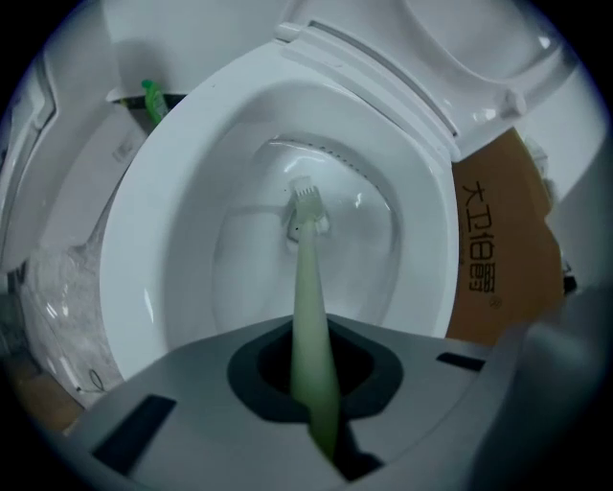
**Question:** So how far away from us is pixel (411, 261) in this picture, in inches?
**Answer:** About 7.1 inches

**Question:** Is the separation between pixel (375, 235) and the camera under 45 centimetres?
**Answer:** Yes

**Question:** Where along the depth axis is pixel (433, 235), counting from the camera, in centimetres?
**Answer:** About 15.9 centimetres

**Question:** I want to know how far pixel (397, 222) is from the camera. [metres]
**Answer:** About 0.230 metres

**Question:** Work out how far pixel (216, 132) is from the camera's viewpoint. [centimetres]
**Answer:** About 7.0 centimetres

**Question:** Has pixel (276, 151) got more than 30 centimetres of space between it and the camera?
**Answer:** No

